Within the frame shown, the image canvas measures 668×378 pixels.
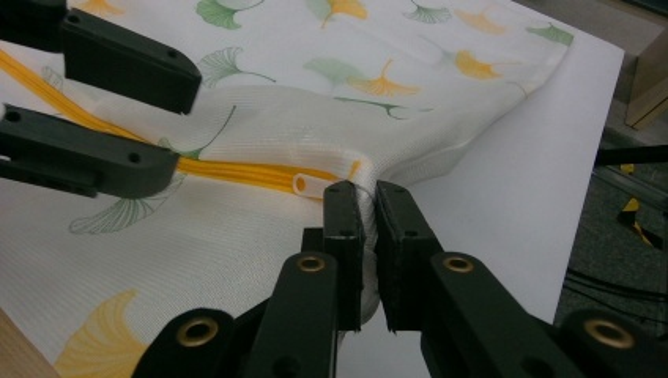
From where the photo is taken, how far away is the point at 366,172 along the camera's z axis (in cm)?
11.2

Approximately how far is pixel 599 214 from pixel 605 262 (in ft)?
0.51

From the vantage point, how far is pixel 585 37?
0.33m

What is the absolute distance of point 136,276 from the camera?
15.3 cm

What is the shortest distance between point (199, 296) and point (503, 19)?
0.36m

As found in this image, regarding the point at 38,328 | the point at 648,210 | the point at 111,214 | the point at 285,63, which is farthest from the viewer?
the point at 648,210

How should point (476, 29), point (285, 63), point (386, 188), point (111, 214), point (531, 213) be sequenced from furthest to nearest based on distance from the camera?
point (476, 29)
point (285, 63)
point (531, 213)
point (111, 214)
point (386, 188)

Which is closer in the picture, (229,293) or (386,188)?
(386,188)

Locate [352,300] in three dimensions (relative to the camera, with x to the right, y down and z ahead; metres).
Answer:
(0.004, 0.025, 0.077)

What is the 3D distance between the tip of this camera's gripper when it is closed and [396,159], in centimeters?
3.0

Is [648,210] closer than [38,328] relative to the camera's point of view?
No

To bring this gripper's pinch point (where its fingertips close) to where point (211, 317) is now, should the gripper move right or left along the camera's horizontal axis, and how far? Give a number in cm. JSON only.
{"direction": "left", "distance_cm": 2.9}

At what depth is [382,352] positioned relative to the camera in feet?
0.48

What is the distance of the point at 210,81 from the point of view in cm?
23.2

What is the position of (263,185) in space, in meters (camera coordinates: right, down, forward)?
(-0.034, -0.002, 0.172)

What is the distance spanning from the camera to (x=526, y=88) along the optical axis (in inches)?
10.64

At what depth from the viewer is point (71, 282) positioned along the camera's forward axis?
0.485ft

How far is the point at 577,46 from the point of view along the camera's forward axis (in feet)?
1.05

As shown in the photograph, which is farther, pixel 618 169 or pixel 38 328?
pixel 618 169

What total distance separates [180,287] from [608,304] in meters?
1.05

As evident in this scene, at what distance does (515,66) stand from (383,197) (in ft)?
0.86

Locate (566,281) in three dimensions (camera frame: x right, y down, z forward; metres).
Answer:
(0.593, 0.236, 0.861)

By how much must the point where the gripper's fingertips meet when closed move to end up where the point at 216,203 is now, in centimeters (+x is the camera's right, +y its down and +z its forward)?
(-6.7, 0.1, 6.0)

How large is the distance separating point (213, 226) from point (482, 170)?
164mm

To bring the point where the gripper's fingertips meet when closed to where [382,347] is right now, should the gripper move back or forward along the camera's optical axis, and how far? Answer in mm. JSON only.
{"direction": "forward", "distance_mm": 36}

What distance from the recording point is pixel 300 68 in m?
0.25

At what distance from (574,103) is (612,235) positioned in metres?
0.92
